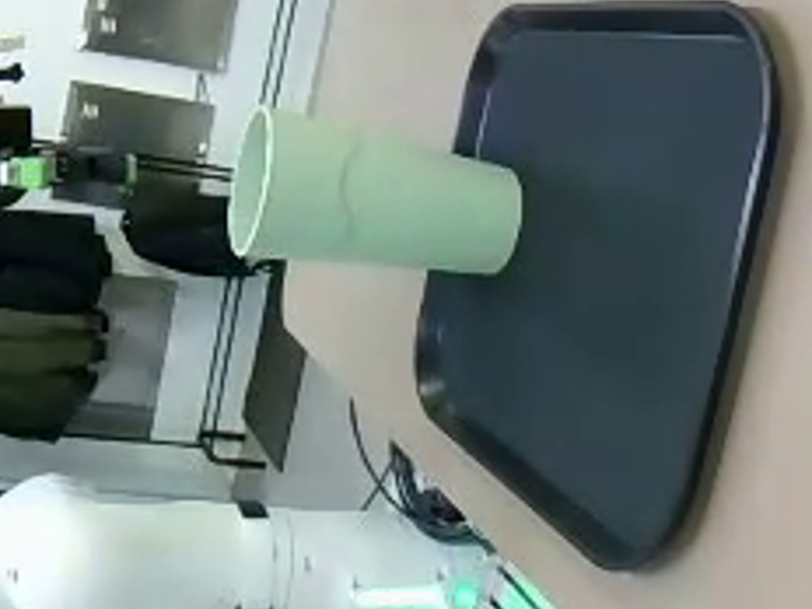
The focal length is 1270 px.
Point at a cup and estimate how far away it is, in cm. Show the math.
Location: (330, 190)
Endpoints: (234, 182), (521, 201)
Apparent size = sqrt((521 - 234)^2 + (201 - 182)^2) = 288 px
Real size: about 17.0 cm
Depth = focal length * real size / apparent size = 1270 * 17.0 / 288 = 75.0 cm
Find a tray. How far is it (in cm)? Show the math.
Location: (579, 365)
Endpoints: (540, 514), (645, 6)
Apparent size = sqrt((645 - 540)^2 + (514 - 6)^2) = 519 px
Real size: about 26.4 cm
Depth = focal length * real size / apparent size = 1270 * 26.4 / 519 = 64.6 cm
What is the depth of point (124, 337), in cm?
458.7
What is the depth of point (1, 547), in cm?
98.0
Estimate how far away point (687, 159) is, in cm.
57.2
